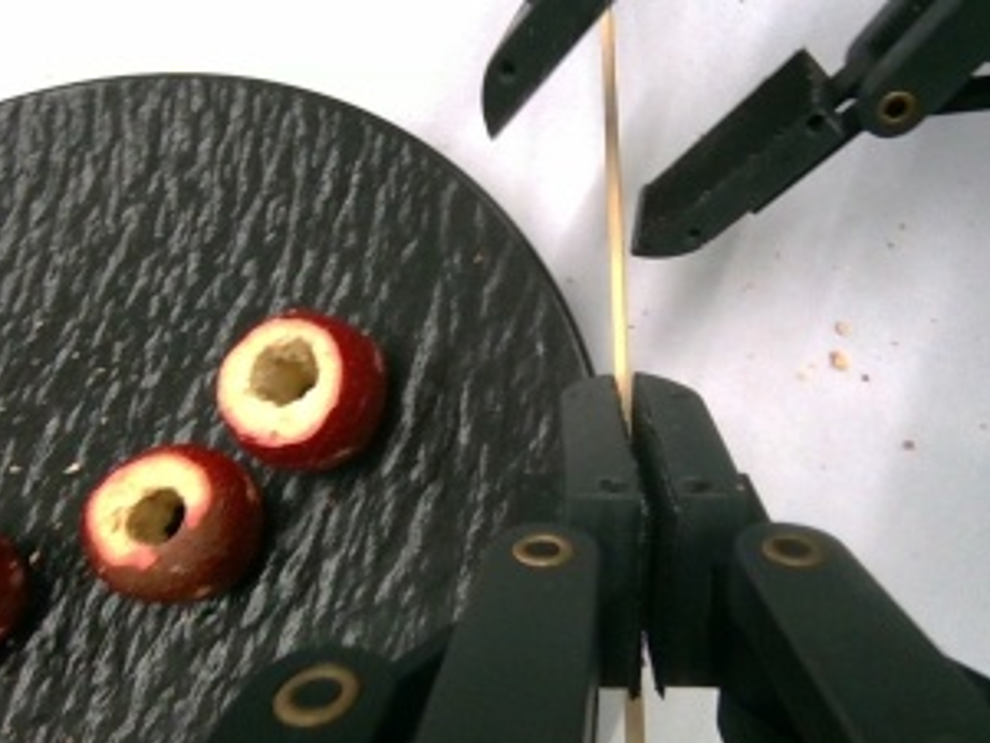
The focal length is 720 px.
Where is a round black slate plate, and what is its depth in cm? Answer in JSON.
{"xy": [110, 218], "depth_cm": 16.3}
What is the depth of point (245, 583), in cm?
13.9
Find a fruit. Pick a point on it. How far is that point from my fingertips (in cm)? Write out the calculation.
Where the fingertips would meet: at (610, 442), depth ≈ 11.4 cm
Fruit: at (300, 386), depth ≈ 13.9 cm
Ahead = object depth − fingertip depth = 13.9 − 11.4 = 2.5 cm
Right of the fingertips ≈ -5.8 cm
Down from the fingertips ≈ -0.9 cm
Distance = √(ahead² + right² + down²) = √(2.5² + (-5.8)² + (-0.9)²) = 6.4 cm
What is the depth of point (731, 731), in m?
0.075
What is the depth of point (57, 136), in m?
0.165
